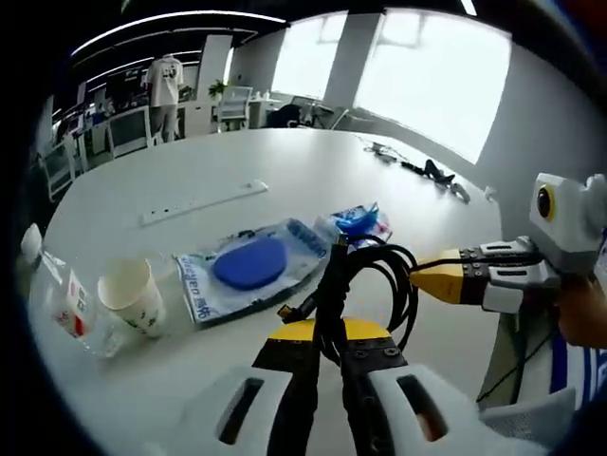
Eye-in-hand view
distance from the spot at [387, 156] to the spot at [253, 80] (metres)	4.65
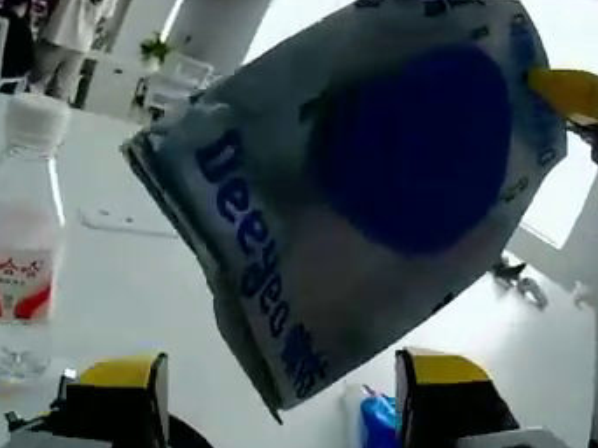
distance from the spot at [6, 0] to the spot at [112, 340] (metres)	2.46
